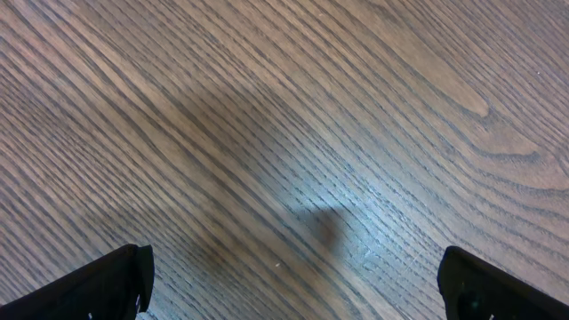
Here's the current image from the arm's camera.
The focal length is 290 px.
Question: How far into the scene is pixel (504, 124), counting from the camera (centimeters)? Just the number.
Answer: 16.9

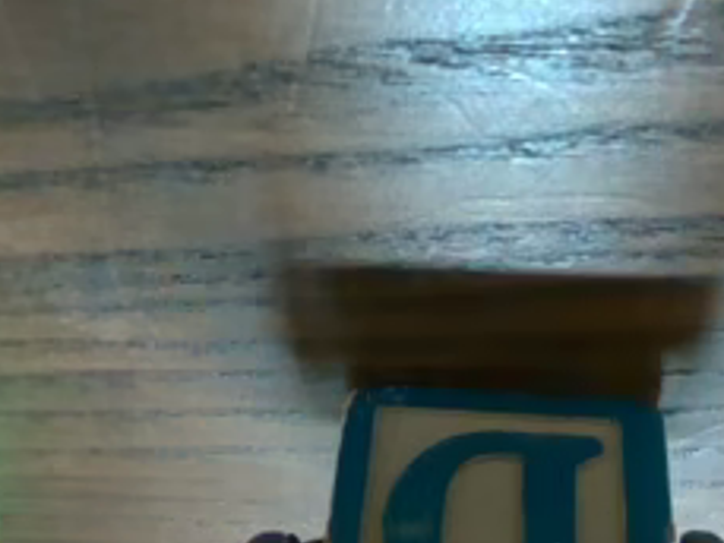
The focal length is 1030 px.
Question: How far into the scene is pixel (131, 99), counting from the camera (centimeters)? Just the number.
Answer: 7.3

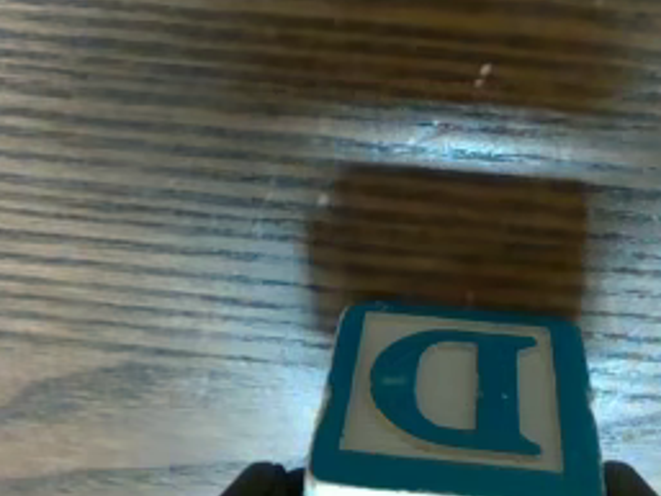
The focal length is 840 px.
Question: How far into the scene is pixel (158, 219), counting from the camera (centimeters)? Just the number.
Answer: 10.5

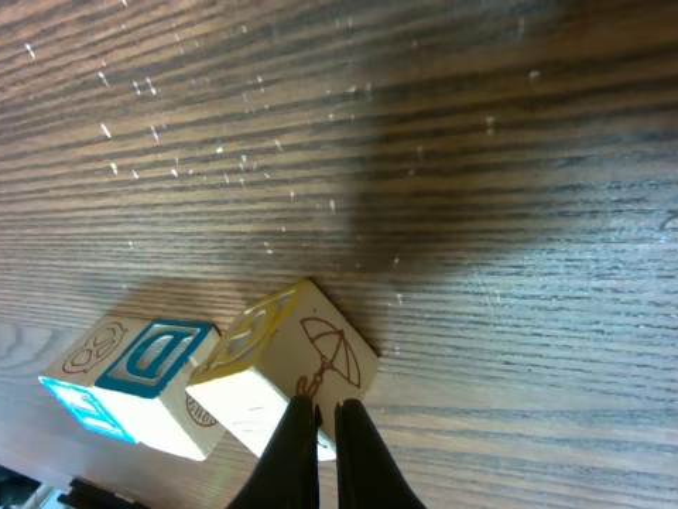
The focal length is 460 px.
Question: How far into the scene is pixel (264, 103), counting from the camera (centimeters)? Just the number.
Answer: 8.9

